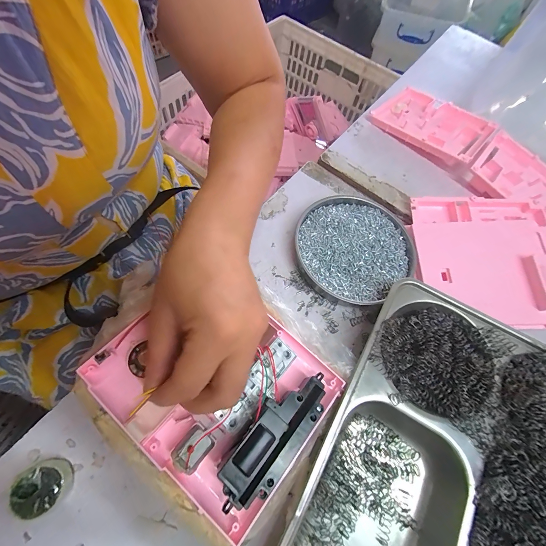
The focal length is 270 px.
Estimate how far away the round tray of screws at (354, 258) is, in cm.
31.1
